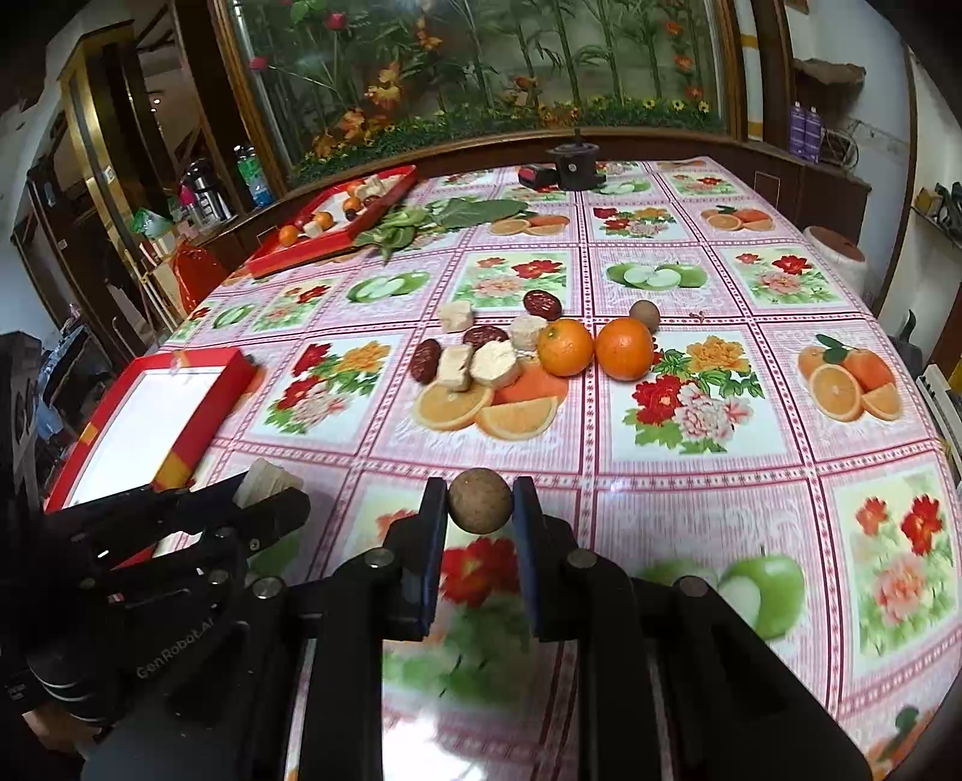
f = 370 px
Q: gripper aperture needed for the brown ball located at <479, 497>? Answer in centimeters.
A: 1.9 cm
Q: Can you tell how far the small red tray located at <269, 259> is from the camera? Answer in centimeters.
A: 38.1 cm
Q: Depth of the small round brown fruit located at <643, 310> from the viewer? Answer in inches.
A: 7.1 in
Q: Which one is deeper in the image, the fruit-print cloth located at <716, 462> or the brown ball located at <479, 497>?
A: the fruit-print cloth
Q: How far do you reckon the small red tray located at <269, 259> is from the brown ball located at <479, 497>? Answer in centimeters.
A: 42.4 cm
